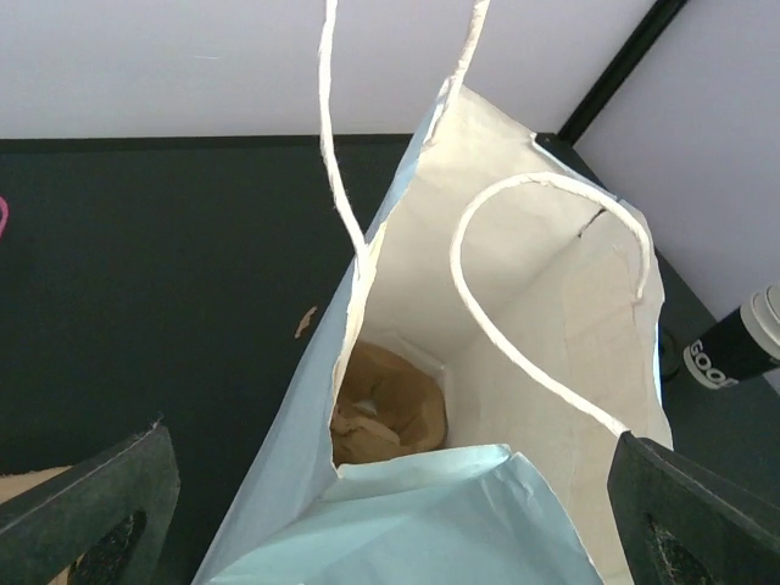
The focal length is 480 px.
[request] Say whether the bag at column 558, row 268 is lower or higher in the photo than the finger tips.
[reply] higher
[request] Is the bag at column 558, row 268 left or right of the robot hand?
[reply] right
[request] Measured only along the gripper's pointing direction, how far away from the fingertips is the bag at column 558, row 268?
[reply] about 18.9 centimeters
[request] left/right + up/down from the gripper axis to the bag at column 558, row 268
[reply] right: 9.5 centimeters; down: 3.6 centimeters
